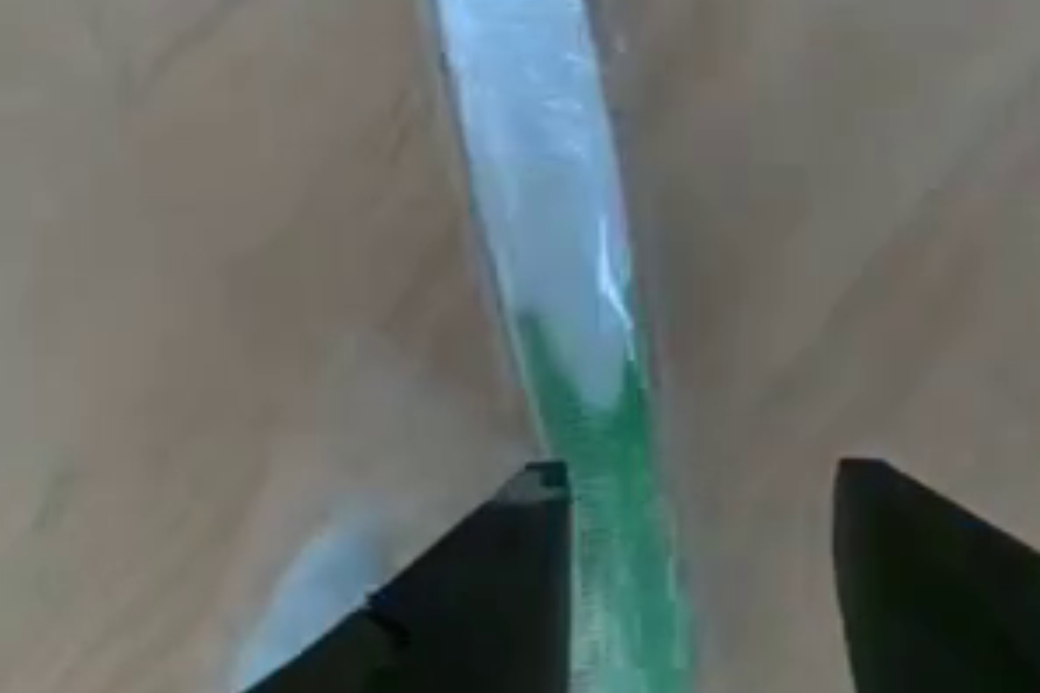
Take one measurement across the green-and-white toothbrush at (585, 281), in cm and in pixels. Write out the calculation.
Real size ≈ 1.4 cm
Endpoints: (499, 298), (633, 272)
Apparent size = √((633 - 499)² + (298 - 272)²) = 136 px
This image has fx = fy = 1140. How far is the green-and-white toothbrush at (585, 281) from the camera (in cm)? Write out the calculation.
Depth = focal length × real size / apparent size = 1140 × 1.4 / 136 = 11.7 cm
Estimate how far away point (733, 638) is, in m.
0.131
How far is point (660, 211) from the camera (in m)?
0.116
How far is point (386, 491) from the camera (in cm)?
12.5
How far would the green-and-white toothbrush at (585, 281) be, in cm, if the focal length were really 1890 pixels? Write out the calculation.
Depth = focal length × real size / apparent size = 1890 × 1.4 / 136 = 19.5 cm
